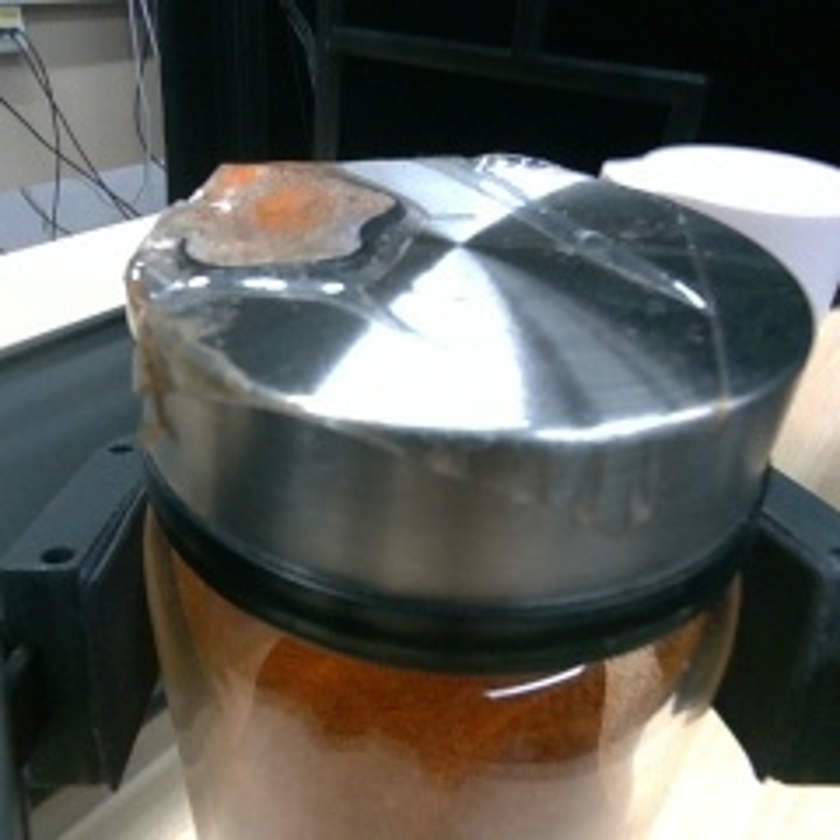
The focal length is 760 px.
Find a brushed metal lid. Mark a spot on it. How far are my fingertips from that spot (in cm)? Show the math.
Where the fingertips would meet: pixel (414, 471), depth ≈ 11.4 cm
Brushed metal lid: pixel (470, 358), depth ≈ 5.6 cm
Ahead = object depth − fingertip depth = 5.6 − 11.4 = -5.8 cm
Right of the fingertips ≈ -0.1 cm
Down from the fingertips ≈ -1.2 cm
Distance = √(ahead² + right² + down²) = √((-5.8)² + (-0.1)² + (-1.2)²) = 5.9 cm
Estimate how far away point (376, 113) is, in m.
1.32
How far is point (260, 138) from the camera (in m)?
1.53
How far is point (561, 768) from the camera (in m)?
0.07
